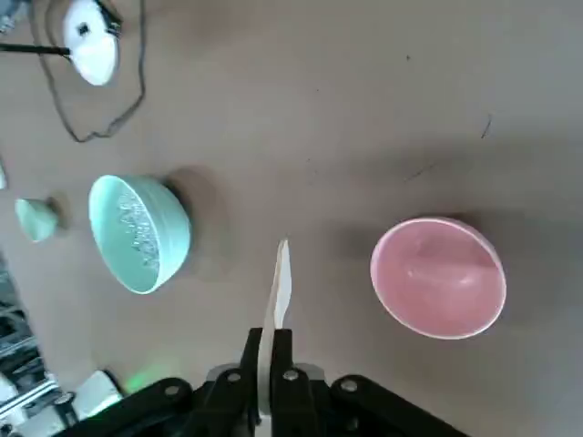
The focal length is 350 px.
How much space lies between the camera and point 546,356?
337 mm

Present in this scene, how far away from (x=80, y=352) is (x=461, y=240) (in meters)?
1.271

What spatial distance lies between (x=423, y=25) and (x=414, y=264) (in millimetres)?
231

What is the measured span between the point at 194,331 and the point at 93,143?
1.445 feet

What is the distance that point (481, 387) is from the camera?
1.258 feet

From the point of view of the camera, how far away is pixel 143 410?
0.093 metres

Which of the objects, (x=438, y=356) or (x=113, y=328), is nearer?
(x=438, y=356)

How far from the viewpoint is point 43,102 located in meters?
0.808

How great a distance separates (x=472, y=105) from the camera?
316mm

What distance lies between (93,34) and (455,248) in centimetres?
63.4

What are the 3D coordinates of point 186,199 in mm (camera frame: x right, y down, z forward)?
(-180, -34, 598)

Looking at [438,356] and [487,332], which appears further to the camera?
[438,356]

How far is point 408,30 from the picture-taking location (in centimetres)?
32.9

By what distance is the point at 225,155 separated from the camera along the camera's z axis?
0.514m

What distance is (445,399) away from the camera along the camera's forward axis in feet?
1.355

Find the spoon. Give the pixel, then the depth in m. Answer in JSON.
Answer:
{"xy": [275, 314], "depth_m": 0.163}

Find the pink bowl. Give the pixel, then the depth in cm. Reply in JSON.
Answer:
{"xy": [437, 278], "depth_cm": 36.4}

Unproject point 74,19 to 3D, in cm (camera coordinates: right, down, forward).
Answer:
(-36.5, -33.6, 58.6)

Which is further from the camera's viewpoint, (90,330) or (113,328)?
(90,330)
